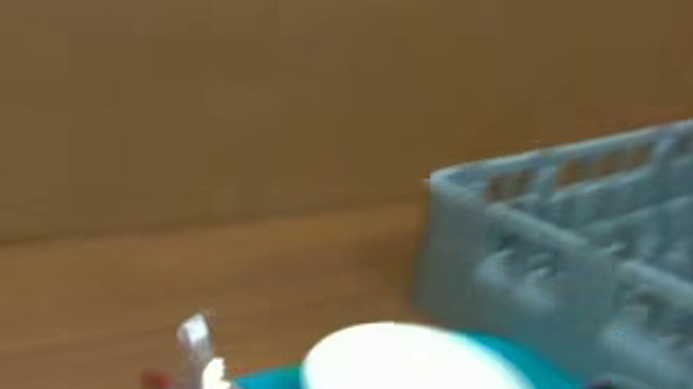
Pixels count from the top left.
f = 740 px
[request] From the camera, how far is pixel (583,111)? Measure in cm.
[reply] ~93 cm.
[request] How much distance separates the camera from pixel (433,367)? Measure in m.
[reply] ~0.46 m.
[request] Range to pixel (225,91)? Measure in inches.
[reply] ~26 in.
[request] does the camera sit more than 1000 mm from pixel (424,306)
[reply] No.
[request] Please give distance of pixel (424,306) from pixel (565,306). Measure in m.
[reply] ~0.12 m.
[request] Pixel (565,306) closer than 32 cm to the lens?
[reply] No.
